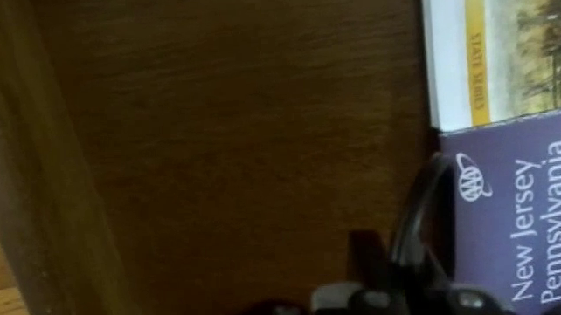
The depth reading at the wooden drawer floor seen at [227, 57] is 22.8 centimeters.
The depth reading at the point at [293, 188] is 25.1 centimeters.
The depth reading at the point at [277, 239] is 25.7 centimeters.
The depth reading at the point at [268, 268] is 26.2 centimeters.
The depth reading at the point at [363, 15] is 22.9 centimeters.
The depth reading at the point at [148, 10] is 21.9 centimeters.
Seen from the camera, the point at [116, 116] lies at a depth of 22.9 centimeters.
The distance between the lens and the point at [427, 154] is 25.2 centimeters.
